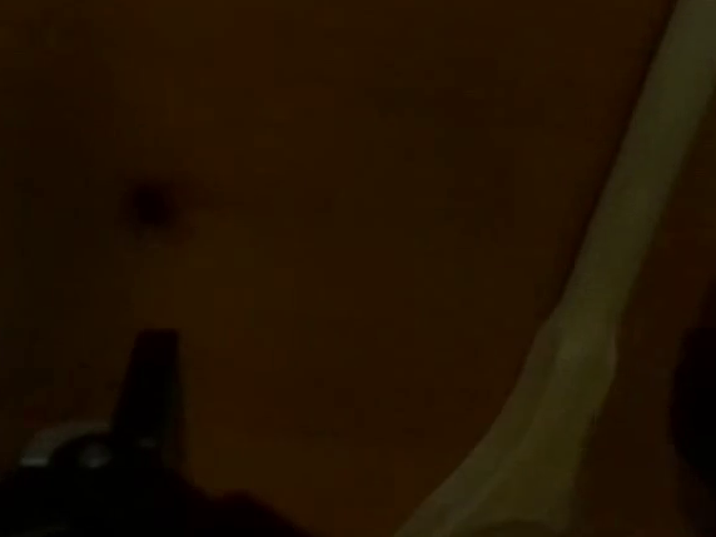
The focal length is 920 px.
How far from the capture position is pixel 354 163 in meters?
0.185

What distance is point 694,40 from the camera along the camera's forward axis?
0.610 ft

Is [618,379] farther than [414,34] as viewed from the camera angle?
Yes

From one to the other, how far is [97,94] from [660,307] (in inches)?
5.19

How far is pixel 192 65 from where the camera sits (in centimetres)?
16.9

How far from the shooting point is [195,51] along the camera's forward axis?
16.8 cm

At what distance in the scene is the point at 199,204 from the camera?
0.181 metres

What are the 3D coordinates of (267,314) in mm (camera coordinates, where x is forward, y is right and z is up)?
(195, -20, -10)

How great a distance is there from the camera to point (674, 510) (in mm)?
242

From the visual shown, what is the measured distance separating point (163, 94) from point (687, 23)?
10.2 centimetres

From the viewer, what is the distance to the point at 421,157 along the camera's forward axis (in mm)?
187

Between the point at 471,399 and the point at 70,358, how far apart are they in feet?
0.297

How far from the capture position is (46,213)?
176 mm

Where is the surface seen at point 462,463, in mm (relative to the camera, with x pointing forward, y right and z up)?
(222, 24, -46)

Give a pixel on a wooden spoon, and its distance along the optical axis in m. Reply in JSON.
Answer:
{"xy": [617, 250], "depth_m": 0.205}

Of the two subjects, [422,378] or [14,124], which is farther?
[422,378]

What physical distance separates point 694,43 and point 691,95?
0.035ft

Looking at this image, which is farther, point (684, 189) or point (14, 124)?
point (684, 189)
